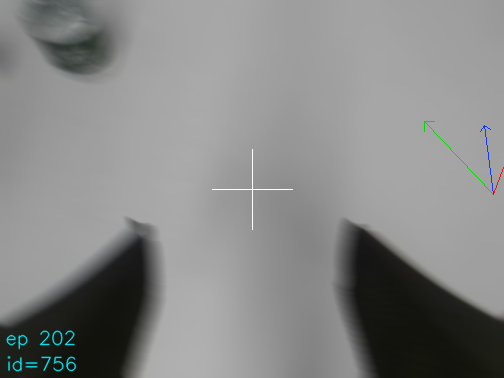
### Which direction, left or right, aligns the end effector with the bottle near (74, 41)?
Left.

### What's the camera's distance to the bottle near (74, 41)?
380 mm.

